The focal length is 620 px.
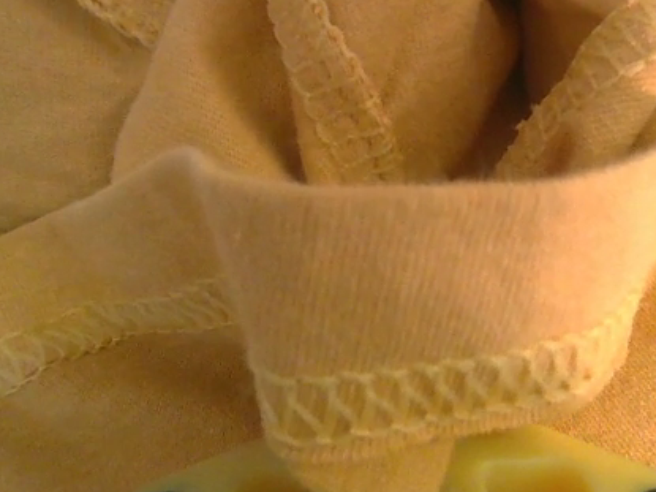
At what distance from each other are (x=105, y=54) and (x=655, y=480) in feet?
0.31

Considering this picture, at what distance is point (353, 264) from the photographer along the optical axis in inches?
1.98

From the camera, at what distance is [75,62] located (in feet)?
0.32

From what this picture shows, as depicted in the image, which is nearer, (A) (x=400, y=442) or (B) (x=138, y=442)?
(A) (x=400, y=442)

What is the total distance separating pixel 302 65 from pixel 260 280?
0.03m

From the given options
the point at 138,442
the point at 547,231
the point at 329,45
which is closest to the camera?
the point at 547,231

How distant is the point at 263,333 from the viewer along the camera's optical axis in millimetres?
54

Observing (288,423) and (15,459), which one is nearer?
(288,423)

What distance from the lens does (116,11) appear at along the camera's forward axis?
0.307ft

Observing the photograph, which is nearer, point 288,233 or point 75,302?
point 288,233

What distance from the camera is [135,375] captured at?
0.312ft

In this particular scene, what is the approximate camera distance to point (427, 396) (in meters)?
0.06

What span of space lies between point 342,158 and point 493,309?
2.9 centimetres

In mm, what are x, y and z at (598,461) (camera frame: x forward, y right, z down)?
(67, 30, 24)

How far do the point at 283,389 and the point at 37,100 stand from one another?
69 mm

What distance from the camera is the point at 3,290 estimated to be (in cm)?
9.1

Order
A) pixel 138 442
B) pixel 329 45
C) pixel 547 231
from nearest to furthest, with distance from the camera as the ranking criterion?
pixel 547 231, pixel 329 45, pixel 138 442

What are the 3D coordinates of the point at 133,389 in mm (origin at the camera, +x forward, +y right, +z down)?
(95, -28, 21)

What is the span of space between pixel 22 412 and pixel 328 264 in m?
0.07

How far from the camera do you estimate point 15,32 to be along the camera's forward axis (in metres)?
0.10

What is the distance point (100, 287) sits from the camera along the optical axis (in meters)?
0.09

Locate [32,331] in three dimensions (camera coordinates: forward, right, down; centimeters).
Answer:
(9.2, -4.1, 1.2)
